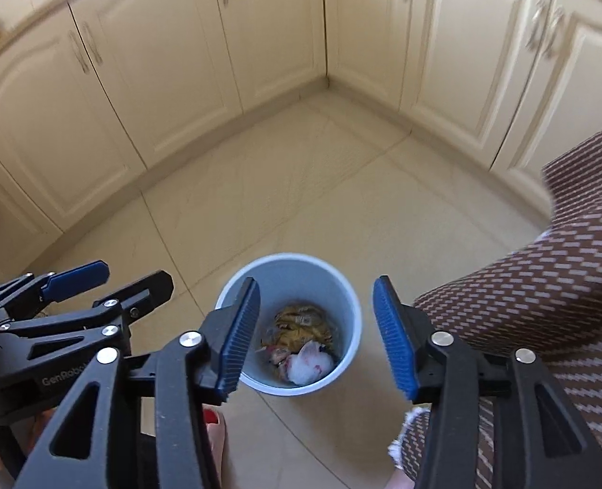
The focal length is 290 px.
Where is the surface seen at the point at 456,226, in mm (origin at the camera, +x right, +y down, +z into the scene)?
(486, -49, 823)

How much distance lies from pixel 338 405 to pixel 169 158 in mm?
977

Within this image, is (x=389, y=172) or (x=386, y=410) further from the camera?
(x=389, y=172)

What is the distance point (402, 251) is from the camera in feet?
2.66

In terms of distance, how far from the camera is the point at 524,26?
0.38 meters

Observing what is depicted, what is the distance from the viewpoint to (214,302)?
799 mm

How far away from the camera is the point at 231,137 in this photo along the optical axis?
3.576ft

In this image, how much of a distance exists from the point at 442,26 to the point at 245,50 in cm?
65.1

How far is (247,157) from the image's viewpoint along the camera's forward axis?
42.59 inches

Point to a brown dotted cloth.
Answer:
[575, 297]

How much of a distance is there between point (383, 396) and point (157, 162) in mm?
1019

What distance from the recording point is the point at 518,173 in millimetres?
688

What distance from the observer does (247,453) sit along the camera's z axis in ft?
1.89

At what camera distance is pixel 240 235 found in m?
0.91

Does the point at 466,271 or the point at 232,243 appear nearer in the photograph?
the point at 466,271

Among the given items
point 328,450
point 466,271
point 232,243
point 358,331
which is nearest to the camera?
point 358,331

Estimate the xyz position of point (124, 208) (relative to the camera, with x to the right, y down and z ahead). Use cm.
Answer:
(-70.0, -12.3, 99.9)

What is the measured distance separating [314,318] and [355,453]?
355 mm
